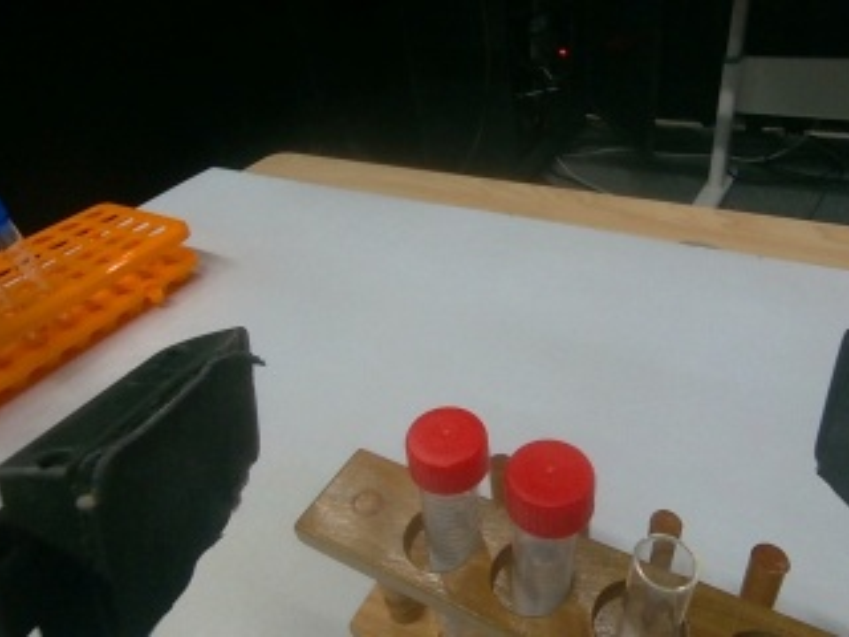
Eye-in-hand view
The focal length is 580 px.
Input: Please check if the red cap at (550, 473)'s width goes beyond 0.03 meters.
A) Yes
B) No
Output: B
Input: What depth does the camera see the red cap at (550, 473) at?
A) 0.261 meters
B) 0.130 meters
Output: B
